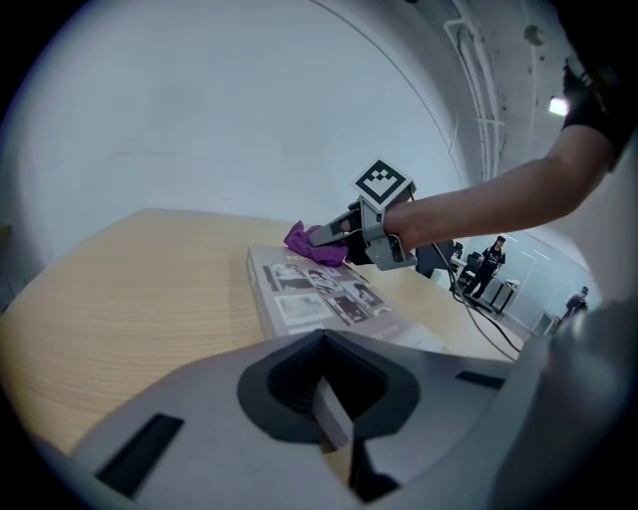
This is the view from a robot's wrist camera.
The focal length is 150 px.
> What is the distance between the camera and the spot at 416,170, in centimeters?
112.3
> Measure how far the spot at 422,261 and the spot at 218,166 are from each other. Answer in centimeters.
111.9
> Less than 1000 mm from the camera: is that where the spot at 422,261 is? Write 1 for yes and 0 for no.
1
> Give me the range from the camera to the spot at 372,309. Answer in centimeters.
18.0
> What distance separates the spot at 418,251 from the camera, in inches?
30.3
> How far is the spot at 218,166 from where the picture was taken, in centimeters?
49.2
